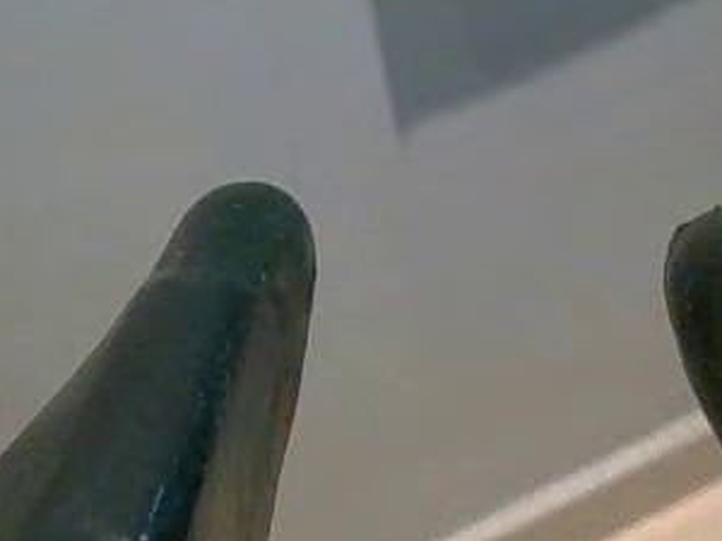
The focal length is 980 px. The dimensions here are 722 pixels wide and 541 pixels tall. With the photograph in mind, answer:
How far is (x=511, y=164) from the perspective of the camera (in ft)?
1.895

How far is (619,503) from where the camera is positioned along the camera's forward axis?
91.4cm

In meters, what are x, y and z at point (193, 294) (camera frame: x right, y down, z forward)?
(-0.013, 0.002, 0.077)

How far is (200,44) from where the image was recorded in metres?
0.464

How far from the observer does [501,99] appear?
0.541 metres

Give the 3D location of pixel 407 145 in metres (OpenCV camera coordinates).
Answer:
(0.026, -0.070, 0.543)

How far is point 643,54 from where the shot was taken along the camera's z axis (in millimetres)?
550

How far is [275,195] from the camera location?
101 mm

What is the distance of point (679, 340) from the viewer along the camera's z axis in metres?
0.101

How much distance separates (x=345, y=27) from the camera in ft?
1.570

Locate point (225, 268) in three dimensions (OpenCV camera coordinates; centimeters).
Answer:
(-1.1, 0.0, 8.1)

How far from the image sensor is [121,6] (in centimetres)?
43.9
